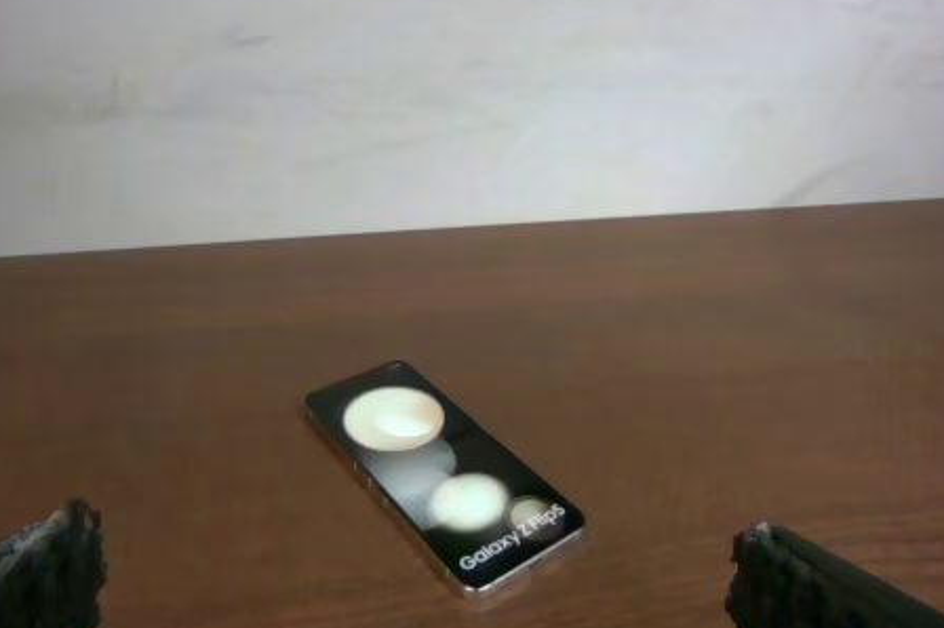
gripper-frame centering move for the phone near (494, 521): Right 1.2 inches, down 6.0 inches.
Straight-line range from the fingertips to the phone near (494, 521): 9.1 inches.
